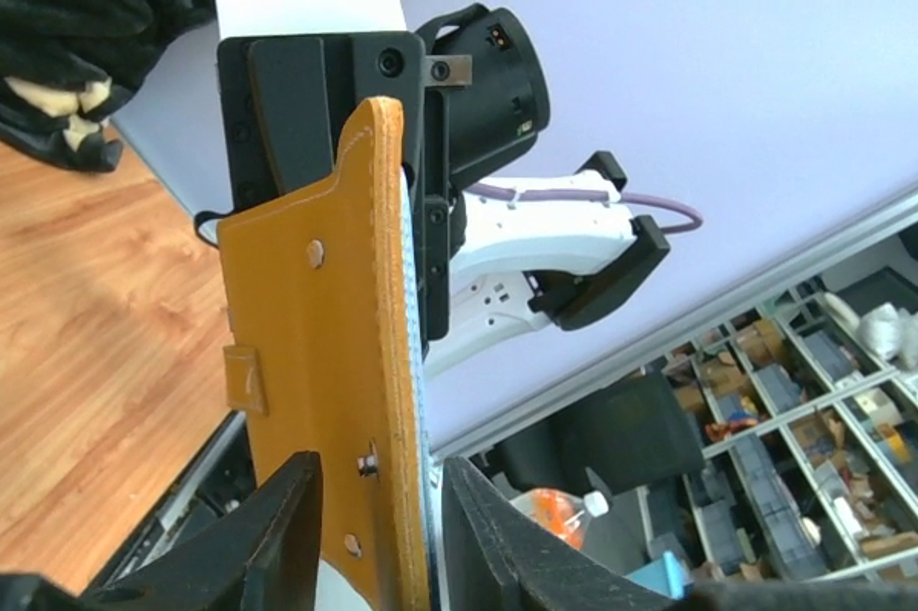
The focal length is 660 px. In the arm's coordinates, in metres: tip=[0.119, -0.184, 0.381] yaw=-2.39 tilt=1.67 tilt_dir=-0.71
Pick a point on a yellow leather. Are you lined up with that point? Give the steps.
Yellow leather: at (334, 352)
Going straight down, the gripper lands: below the image
Gap right in the image ≈ -0.026 m
Gap up in the image ≈ 0.003 m
Image right, in the arm's axes = (cos(yaw), sin(yaw)) = (cos(-2.39), sin(-2.39)) = (-0.731, -0.683)
Image up, in the arm's axes = (-sin(yaw), cos(yaw)) = (0.683, -0.731)
Move = gap right × image right + gap up × image up = -0.026 × (-0.731, -0.683) + 0.003 × (0.683, -0.731) = (0.021, 0.016) m
New position = tip + move = (0.119, -0.184) + (0.021, 0.016) = (0.140, -0.168) m
Distance to move = √(0.021² + 0.016²) = 0.026 m
Lined up (within 0.02 m)? 0.026 ≥ 0.02, so no
